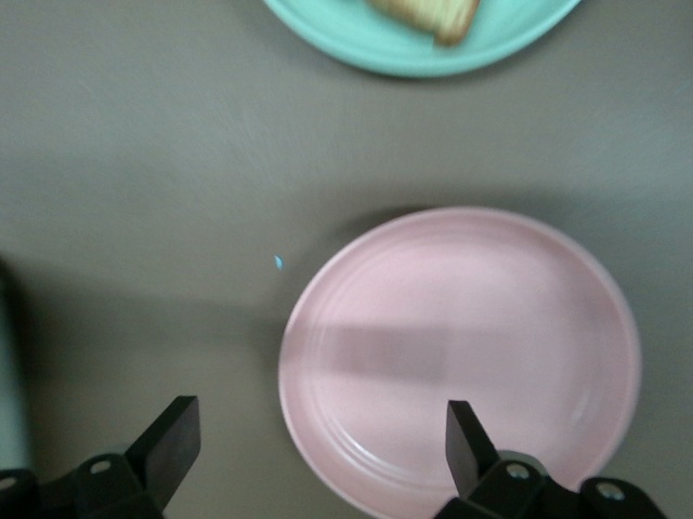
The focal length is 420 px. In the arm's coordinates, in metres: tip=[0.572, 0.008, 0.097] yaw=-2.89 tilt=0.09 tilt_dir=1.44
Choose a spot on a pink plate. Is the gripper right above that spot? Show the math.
Pink plate: pixel (480, 307)
Going straight down, the gripper lands at: (338, 337)
Gap right in the image ≈ 0.086 m
Gap up in the image ≈ 0.017 m
Image right, in the arm's axes = (cos(yaw), sin(yaw)) = (cos(-2.89), sin(-2.89)) = (-0.969, -0.249)
Image up, in the arm's axes = (-sin(yaw), cos(yaw)) = (0.249, -0.969)
Move = gap right · image right + gap up · image up = 0.086 · (-0.969, -0.249) + 0.017 · (0.249, -0.969) = (-0.079, -0.038) m
Target = tip + move = (0.572, 0.008) + (-0.079, -0.038) = (0.493, -0.030) m
Length of the move = √((-0.079)² + (-0.038)²) = 0.088 m
Lined up (within 0.02 m)? 0.088 ≥ 0.02, so no
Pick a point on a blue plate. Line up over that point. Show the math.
Blue plate: pixel (348, 29)
Going straight down, the gripper lands at: (338, 337)
Gap right in the image ≈ 0.010 m
Gap up in the image ≈ 0.172 m
Image right, in the arm's axes = (cos(yaw), sin(yaw)) = (cos(-2.89), sin(-2.89)) = (-0.969, -0.249)
Image up, in the arm's axes = (-sin(yaw), cos(yaw)) = (0.249, -0.969)
Move = gap right · image right + gap up · image up = 0.010 · (-0.969, -0.249) + 0.172 · (0.249, -0.969) = (0.033, -0.169) m
Target = tip + move = (0.572, 0.008) + (0.033, -0.169) = (0.605, -0.161) m
Length of the move = √(0.033² + (-0.169)²) = 0.172 m
Lined up before the move (within 0.02 m)? 0.172 ≥ 0.02, so no
